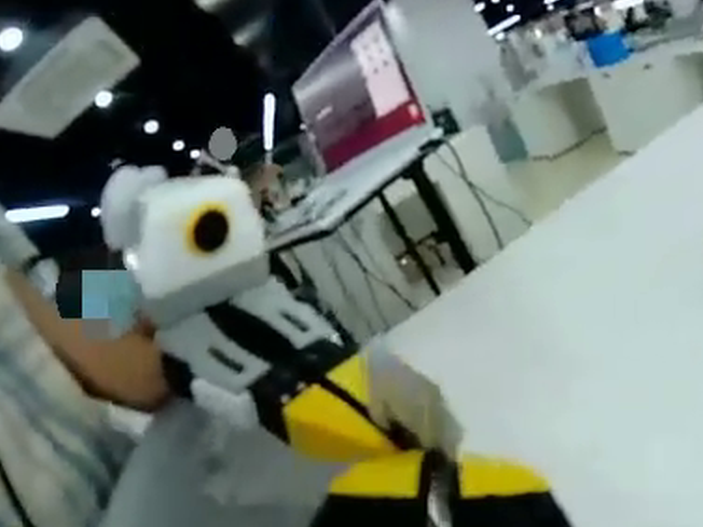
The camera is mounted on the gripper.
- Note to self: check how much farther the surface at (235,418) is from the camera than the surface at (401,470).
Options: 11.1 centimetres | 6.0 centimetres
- 6.0 centimetres
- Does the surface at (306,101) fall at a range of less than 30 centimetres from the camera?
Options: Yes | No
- No
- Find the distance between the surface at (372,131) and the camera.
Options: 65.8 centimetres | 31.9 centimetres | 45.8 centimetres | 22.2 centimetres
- 65.8 centimetres
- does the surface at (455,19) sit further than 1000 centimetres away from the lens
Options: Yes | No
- No
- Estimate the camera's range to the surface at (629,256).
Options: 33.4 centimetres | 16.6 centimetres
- 33.4 centimetres
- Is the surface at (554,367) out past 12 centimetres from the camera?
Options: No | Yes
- Yes
